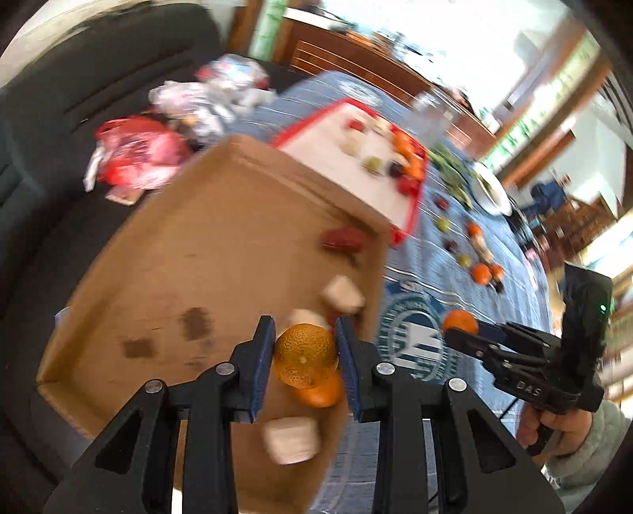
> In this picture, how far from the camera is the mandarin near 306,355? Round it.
10cm
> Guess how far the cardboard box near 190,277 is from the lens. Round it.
18cm
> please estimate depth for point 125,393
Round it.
12cm
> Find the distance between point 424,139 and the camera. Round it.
44cm
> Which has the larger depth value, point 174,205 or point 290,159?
point 290,159
